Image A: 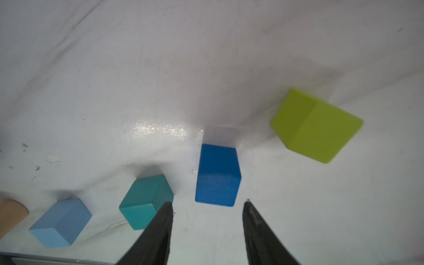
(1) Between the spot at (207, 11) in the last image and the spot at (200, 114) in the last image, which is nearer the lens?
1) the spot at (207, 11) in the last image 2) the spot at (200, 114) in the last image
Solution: 1
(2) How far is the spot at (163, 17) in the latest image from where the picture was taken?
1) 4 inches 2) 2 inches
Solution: 1
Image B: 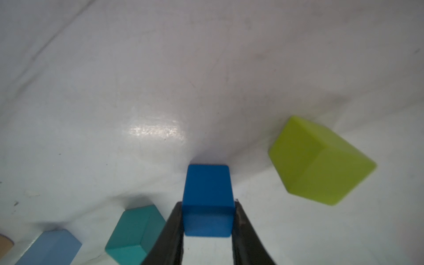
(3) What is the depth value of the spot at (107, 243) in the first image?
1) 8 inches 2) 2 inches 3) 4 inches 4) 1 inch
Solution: 1
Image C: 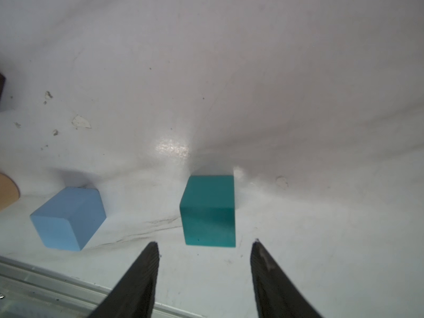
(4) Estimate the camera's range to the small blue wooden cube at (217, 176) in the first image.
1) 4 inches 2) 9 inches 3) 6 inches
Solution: 1
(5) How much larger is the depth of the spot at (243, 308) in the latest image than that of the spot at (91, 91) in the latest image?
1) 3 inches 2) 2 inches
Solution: 1
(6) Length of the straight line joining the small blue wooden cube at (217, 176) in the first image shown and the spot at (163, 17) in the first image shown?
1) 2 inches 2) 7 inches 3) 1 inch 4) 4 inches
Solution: 4
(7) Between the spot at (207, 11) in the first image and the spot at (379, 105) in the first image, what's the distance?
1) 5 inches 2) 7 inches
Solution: 1
